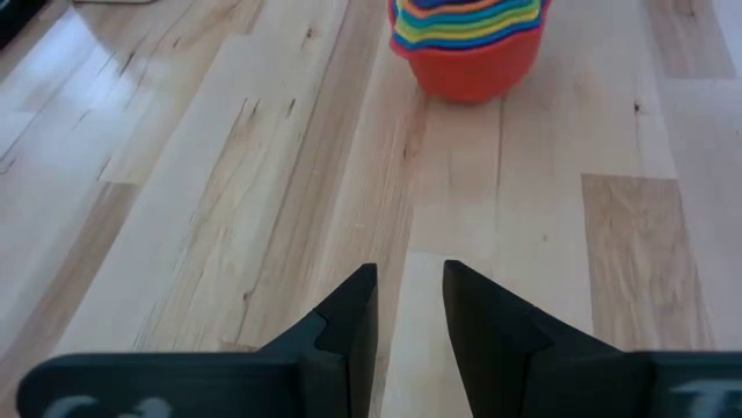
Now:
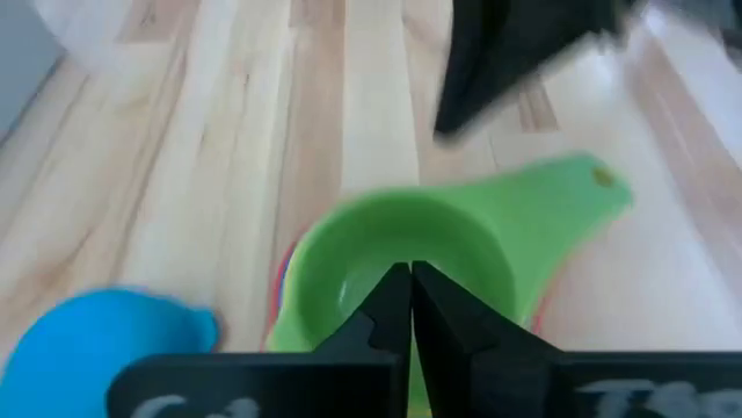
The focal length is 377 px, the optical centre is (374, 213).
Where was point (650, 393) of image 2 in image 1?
on the gripper
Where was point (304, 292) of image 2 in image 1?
out of view
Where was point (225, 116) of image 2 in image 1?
out of view
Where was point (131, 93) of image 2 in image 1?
out of view
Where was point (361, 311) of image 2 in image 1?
on the gripper
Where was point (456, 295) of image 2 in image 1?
on the gripper
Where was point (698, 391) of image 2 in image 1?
on the gripper
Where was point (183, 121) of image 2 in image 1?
out of view
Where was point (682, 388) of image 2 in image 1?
on the gripper
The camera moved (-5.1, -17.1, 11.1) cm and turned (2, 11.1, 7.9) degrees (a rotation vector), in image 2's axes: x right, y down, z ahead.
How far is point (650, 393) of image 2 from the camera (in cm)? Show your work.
Same point in image 1: it moves with the camera, so can't triangulate
Depth by eye ≈ 3.6 cm
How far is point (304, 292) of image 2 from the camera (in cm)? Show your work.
Same point in image 1: out of view, so can't triangulate
Depth by eye ≈ 11.8 cm
